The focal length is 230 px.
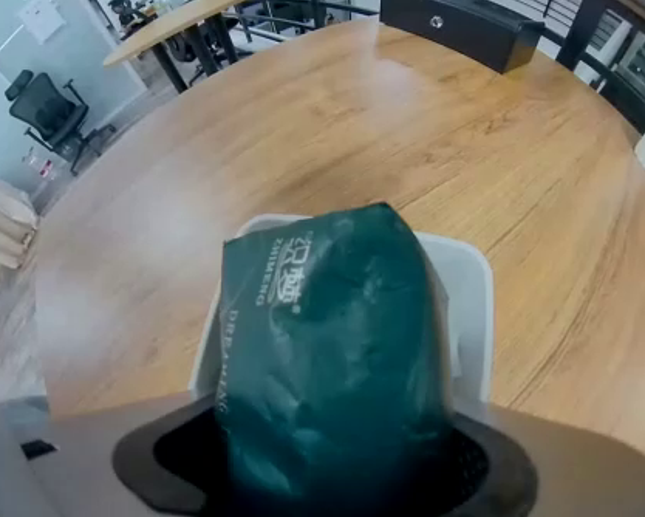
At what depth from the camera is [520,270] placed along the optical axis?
150 mm

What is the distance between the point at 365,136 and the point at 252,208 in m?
0.13

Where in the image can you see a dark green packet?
(328,349)

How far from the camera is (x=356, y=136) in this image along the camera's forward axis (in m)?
0.22

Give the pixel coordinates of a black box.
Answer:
(460, 25)

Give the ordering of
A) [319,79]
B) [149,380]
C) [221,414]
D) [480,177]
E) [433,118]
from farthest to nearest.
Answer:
[319,79], [433,118], [480,177], [149,380], [221,414]

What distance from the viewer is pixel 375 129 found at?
0.22 m

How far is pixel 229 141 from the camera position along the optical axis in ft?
0.78

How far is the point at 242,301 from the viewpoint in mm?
78

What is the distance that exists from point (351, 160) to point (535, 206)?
175 millimetres

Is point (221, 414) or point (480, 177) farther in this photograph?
point (480, 177)

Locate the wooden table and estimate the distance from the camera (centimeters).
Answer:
[450, 135], 20.6 centimeters

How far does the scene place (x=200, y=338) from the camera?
0.16 m

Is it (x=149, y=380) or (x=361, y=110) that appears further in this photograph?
(x=361, y=110)

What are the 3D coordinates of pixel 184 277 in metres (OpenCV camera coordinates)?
(-0.119, 0.015, 0.184)

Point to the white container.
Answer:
(466,293)

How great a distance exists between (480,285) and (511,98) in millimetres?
310

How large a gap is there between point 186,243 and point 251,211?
0.07 meters

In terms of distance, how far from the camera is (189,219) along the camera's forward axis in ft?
0.68

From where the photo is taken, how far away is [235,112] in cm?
26.0

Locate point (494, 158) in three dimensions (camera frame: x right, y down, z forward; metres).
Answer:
(0.166, -0.100, 0.190)
